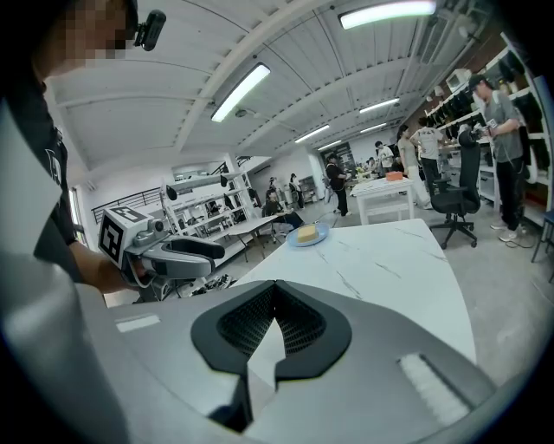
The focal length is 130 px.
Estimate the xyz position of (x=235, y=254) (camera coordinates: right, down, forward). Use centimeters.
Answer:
(-102.4, 91.2, 299.9)

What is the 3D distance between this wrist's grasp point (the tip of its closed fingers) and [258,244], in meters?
2.11

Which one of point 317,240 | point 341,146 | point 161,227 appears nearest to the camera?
point 161,227

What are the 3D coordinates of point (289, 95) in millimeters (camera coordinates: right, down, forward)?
(254, -2553, 2178)

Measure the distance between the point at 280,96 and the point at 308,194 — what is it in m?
3.56

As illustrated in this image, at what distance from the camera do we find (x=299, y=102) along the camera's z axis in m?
2.43

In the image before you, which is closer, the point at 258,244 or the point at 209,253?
the point at 209,253

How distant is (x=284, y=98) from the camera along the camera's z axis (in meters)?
2.23

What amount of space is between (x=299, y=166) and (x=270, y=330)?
210.51 inches

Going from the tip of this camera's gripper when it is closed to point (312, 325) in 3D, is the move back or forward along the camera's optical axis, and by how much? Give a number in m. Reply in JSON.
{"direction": "back", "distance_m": 0.045}

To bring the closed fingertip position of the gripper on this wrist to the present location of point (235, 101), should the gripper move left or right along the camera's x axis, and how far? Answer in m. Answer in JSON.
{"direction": "left", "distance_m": 0.606}

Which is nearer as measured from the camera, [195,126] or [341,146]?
[195,126]

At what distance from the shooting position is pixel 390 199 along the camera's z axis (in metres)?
1.24

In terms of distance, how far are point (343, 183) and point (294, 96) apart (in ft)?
7.30

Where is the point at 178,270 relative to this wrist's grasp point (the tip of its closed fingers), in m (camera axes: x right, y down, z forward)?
(-0.115, 0.014, 0.025)

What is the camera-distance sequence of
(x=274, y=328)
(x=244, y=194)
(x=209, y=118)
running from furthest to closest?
(x=244, y=194)
(x=209, y=118)
(x=274, y=328)

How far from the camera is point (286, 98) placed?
88.56 inches

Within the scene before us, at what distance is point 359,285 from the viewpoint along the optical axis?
29.0 cm

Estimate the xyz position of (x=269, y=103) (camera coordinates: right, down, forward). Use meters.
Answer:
(-0.170, -2.422, 2.290)

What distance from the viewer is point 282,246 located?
0.72m

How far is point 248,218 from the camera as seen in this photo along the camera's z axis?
3.92m

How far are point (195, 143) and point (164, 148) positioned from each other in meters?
0.76

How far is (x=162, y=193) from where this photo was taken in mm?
2130

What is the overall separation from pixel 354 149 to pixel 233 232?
5.92 metres

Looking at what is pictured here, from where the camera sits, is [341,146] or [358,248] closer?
[358,248]

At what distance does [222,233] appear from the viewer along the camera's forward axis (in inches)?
100.80

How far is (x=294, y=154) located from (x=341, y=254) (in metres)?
5.26
